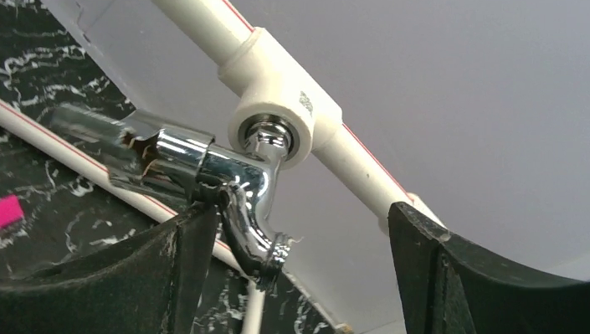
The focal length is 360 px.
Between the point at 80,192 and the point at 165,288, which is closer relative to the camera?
the point at 165,288

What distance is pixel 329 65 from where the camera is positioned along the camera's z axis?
56.2 centimetres

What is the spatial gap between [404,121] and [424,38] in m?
0.128

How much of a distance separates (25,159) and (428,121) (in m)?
0.551

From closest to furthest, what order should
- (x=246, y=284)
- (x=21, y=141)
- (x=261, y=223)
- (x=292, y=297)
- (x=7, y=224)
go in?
(x=261, y=223) < (x=7, y=224) < (x=21, y=141) < (x=246, y=284) < (x=292, y=297)

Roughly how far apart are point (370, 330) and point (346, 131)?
2.298 feet

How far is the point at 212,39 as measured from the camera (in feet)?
0.531

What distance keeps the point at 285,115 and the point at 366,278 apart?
637 mm

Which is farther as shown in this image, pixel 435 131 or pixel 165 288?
pixel 435 131

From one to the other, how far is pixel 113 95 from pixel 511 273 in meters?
0.662

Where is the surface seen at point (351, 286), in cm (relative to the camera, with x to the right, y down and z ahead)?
(11.6, 24.6, 73.9)

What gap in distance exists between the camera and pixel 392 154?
59.6 centimetres

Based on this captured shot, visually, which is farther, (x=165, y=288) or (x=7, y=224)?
(x=7, y=224)

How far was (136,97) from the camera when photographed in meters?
0.649

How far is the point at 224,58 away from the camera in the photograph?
16.6cm

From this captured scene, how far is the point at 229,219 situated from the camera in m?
0.120

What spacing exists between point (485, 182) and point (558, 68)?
0.199 metres

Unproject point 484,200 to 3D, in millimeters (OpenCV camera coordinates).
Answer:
(319, 56, 589)

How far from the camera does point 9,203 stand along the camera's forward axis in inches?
16.08

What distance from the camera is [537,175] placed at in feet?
1.798

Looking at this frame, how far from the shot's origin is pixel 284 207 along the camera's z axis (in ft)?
2.270

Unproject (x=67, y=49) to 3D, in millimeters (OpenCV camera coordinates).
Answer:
(-359, -186, 593)

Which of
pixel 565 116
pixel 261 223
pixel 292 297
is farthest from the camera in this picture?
pixel 292 297
